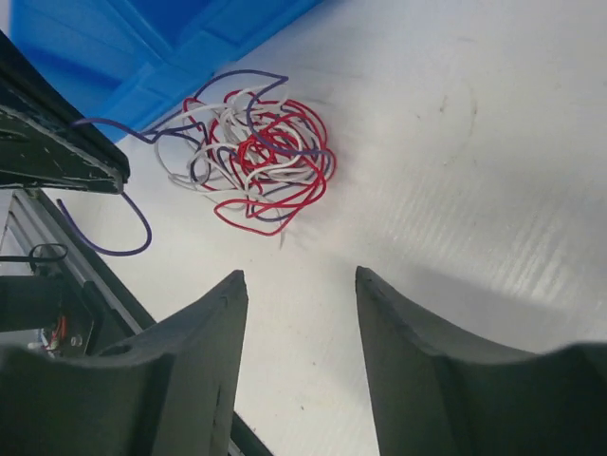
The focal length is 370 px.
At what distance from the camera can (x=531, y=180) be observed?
164mm

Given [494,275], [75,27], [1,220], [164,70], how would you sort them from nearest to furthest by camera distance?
[494,275] < [164,70] < [75,27] < [1,220]

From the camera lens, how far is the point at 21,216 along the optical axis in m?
0.606

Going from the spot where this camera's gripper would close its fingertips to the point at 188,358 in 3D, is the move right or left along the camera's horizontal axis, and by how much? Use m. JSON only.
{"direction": "left", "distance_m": 0.022}

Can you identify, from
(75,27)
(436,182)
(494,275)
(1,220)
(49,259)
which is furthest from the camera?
(1,220)

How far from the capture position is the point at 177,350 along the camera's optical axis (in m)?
0.073

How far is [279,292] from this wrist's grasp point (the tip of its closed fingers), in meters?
0.102

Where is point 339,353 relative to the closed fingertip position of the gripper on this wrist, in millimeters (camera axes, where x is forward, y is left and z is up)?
(65, -21, -52)

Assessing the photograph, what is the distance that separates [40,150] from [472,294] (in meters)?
0.190

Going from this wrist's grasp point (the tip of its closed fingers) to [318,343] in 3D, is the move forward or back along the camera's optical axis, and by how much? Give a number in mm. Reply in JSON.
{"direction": "forward", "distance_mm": 75}

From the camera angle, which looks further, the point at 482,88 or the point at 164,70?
the point at 164,70

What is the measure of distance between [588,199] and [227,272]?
0.223 meters

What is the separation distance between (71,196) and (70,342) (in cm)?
19.4

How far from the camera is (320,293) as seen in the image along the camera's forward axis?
0.227m

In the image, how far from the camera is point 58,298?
0.431 metres

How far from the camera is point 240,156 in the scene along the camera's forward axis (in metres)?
0.240

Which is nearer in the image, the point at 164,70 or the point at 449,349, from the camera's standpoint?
the point at 449,349

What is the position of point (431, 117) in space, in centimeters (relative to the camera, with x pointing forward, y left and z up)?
(19.5, -6.7, 6.1)

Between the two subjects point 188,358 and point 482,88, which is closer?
point 188,358

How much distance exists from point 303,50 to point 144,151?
0.209 m

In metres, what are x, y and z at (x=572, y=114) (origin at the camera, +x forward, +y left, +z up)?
(0.157, -0.115, 0.051)

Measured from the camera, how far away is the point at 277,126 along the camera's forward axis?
23.8 cm

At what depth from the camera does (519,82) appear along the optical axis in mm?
171

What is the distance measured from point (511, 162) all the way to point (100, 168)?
177mm

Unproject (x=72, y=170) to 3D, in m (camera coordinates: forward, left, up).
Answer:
(0.143, 0.090, 0.024)

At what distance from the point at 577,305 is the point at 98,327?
0.416 metres

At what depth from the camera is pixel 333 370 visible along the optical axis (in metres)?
0.216
